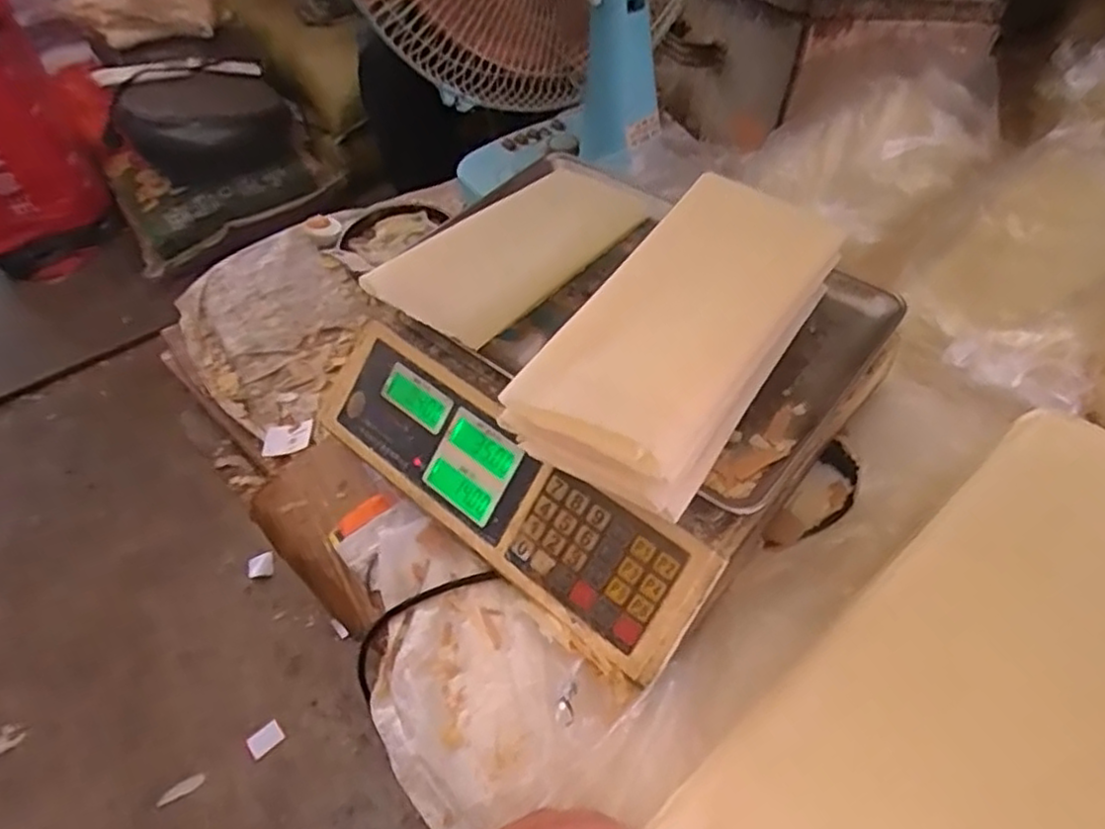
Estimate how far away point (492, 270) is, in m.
0.521
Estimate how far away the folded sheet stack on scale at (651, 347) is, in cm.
44.3
